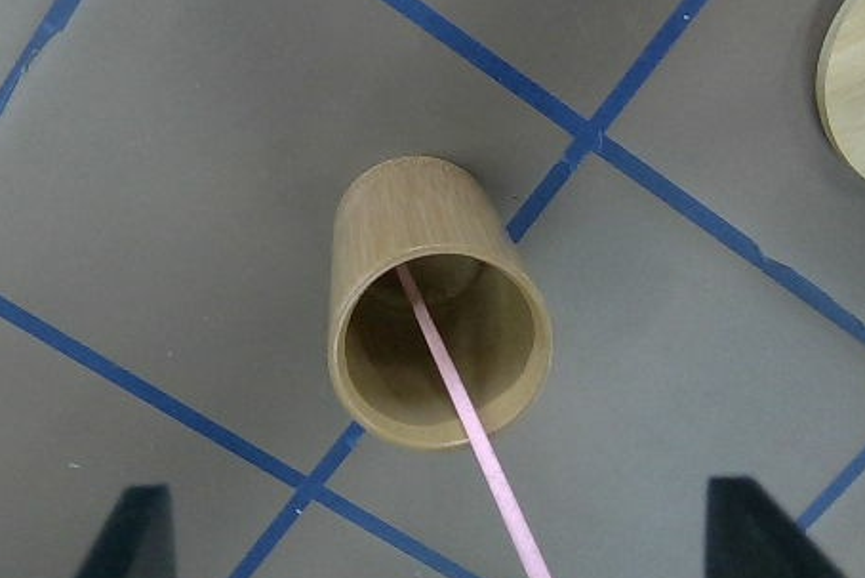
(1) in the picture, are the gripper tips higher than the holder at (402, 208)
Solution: no
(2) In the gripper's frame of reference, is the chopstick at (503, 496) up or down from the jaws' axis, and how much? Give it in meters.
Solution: 0.064m down
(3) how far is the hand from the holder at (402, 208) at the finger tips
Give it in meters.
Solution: 0.194m
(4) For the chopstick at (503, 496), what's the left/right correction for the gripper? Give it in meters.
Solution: 0.033m right
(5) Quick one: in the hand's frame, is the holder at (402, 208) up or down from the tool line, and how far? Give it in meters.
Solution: 0.025m up
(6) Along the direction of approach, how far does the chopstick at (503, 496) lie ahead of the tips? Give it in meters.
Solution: 0.131m
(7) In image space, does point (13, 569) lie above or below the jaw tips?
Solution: below
